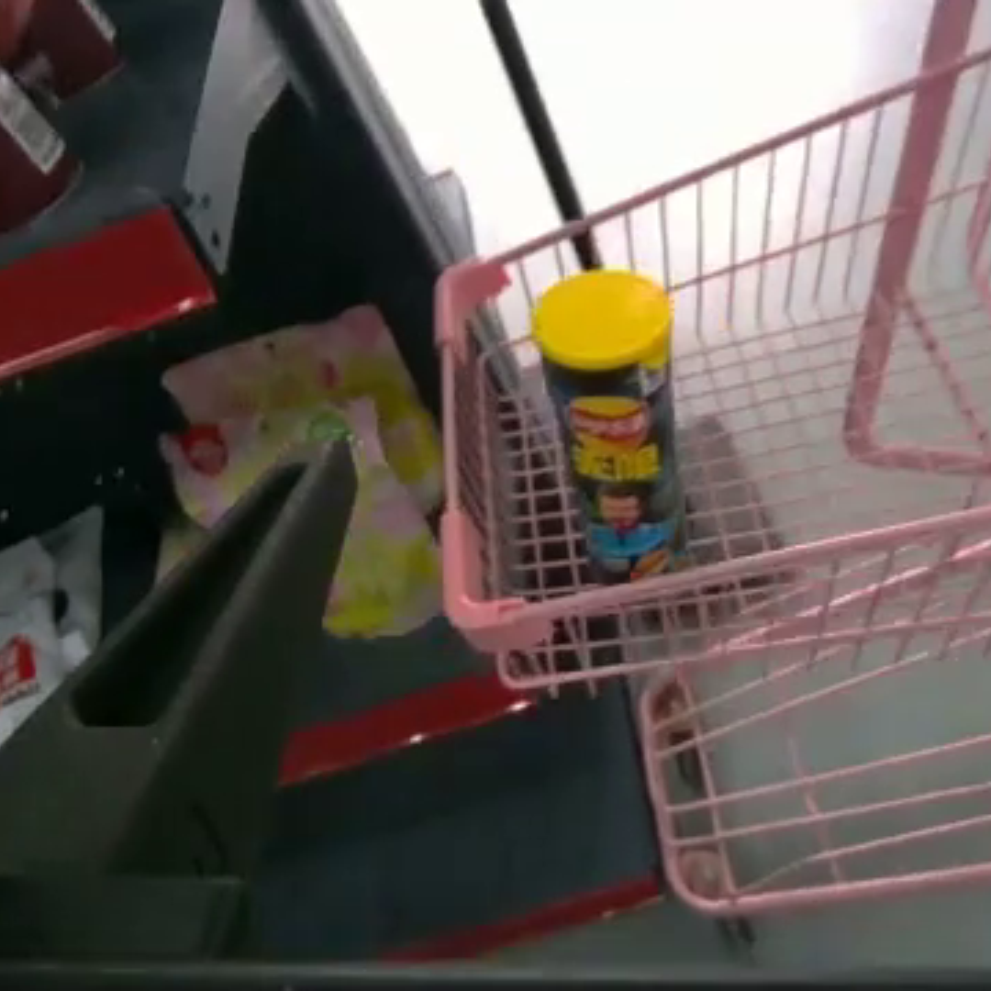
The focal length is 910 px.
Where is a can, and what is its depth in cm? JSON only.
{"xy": [604, 315], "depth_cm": 43.6}
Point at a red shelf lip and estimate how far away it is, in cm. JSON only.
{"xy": [100, 287], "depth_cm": 37.8}
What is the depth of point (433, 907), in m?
0.993
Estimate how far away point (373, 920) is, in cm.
100.2
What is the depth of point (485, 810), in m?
1.033
